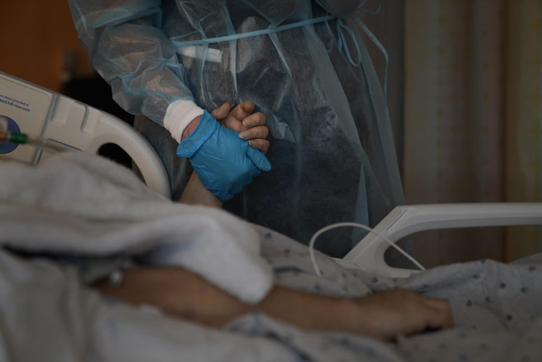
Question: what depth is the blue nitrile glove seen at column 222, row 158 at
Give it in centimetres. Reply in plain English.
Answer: Estimated at 110.5 cm.

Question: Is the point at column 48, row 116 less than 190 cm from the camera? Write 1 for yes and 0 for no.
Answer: 1

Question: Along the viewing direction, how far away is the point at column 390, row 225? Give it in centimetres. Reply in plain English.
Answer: 106.5 cm.

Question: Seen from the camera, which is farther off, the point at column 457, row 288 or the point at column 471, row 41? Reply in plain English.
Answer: Probably the point at column 471, row 41.

